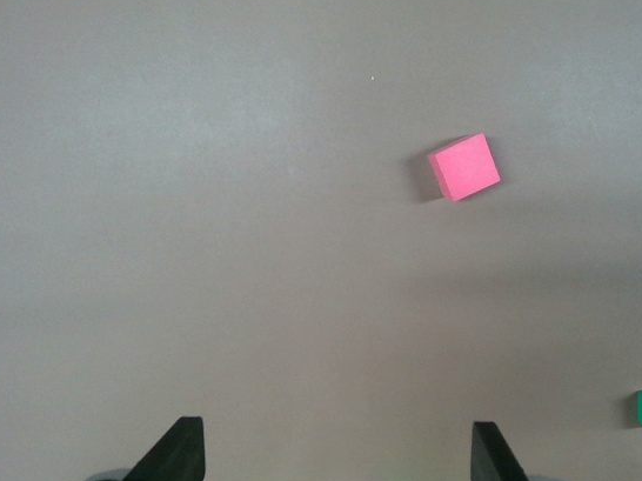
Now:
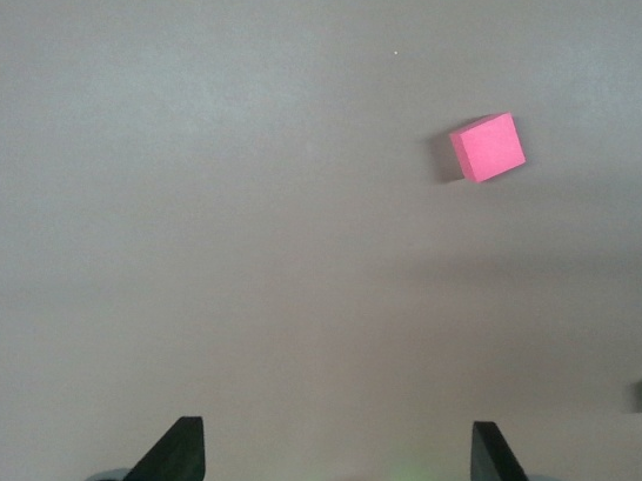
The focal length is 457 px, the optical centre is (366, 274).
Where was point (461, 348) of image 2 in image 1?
[447, 365]
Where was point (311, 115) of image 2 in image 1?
[292, 139]
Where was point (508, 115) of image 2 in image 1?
[482, 136]
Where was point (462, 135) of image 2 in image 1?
[438, 156]
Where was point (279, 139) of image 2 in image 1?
[261, 162]
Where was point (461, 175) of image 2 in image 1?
[440, 195]
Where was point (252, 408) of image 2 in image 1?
[240, 428]
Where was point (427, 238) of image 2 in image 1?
[409, 256]
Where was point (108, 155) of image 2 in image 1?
[97, 181]
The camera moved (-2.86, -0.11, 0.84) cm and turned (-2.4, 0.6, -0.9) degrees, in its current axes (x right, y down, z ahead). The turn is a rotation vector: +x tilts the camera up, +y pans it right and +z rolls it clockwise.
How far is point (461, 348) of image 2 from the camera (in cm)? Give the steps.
Same point in image 1: (447, 365)
Lens distortion: small
Corrected for the turn = (447, 365) rotated by (2.4, -0.6, 0.9) degrees = (440, 346)
Shift in x = 440 - 461 = -21 px
Pixels from centre = 440 - 366 = 74 px
Depth = (focal length * move right - pixels from centre * move ahead) / shift = (457 * (-2.86) - 74 * 0.84) / (-21) = (-1307.02 - 62.16) / (-21) = -1369.18 / (-21) = 65.2 cm
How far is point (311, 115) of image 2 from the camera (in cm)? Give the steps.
Same point in image 1: (292, 139)
Lens distortion: small
Corrected for the turn = (292, 139) rotated by (2.4, -0.6, 0.9) degrees = (288, 116)
Shift in x = 288 - 311 = -23 px
Pixels from centre = 288 - 366 = -78 px
Depth = (focal length * move right - pixels from centre * move ahead) / shift = (457 * (-2.86) - (-78) * 0.84) / (-23) = (-1307.02 - (-65.52)) / (-23) = -1241.5 / (-23) = 54.0 cm
